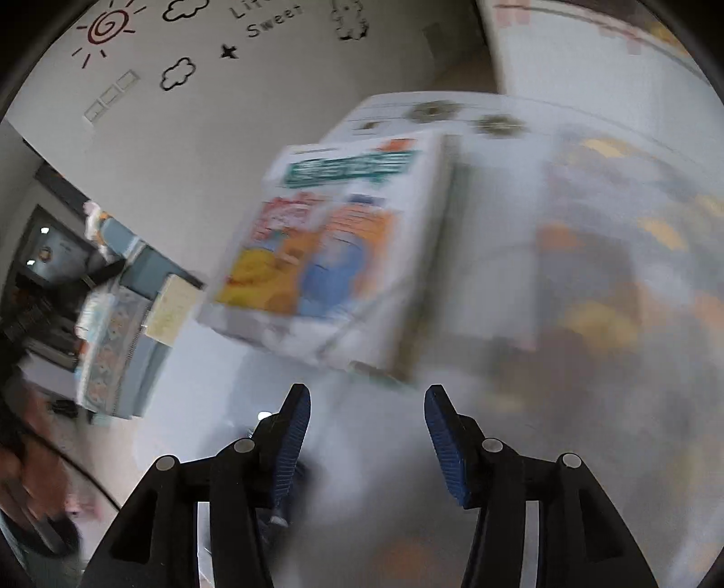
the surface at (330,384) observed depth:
20.7 cm
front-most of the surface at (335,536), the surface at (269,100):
the surface at (335,536)
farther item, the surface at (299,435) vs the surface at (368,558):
the surface at (368,558)
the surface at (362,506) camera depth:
16.0 cm
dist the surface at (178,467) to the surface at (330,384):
14.9 cm
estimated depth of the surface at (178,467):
6.1 cm
